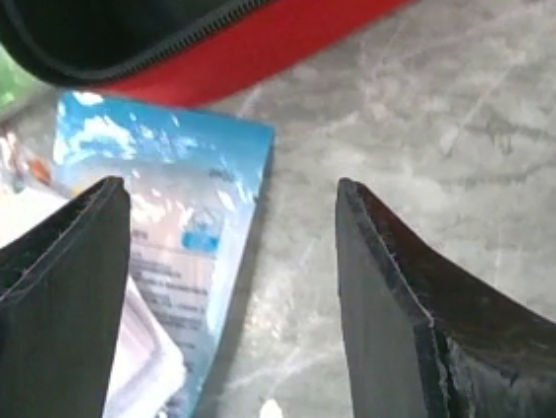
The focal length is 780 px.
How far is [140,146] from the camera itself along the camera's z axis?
1.046 feet

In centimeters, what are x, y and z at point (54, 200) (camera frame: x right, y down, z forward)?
(-9.6, -0.4, 33.2)

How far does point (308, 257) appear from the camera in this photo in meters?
0.308

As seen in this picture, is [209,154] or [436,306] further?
[209,154]

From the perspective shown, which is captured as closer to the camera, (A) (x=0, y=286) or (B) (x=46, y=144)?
(A) (x=0, y=286)

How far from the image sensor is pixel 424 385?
7.2cm

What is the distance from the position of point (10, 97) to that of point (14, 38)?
0.085m

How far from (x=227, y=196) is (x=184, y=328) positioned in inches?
2.08

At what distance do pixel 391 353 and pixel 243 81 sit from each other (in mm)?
223

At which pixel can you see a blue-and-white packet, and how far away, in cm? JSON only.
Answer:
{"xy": [174, 211], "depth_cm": 31.2}

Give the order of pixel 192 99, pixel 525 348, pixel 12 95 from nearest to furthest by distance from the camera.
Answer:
pixel 525 348
pixel 192 99
pixel 12 95

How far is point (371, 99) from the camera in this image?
0.982 feet

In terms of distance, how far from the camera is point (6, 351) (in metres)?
0.081

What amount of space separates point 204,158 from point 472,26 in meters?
0.116

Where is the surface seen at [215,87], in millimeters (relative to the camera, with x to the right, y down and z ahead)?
(-24, -46, 289)

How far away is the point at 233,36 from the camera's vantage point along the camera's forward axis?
237mm

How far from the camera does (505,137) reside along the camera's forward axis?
287 mm

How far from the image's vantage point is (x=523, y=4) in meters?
0.283
